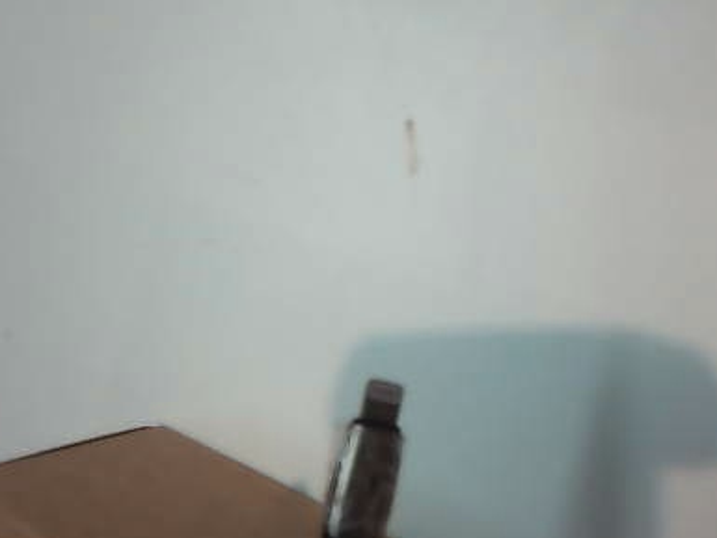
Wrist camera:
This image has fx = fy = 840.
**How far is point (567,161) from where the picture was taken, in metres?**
0.186

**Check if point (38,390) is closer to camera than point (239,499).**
No.

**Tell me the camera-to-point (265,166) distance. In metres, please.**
0.218

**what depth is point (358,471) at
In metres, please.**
0.133

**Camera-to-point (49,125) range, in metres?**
0.250

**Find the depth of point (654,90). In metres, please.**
0.179

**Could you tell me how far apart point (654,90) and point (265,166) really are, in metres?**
0.096

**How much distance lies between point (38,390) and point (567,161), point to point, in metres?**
0.164

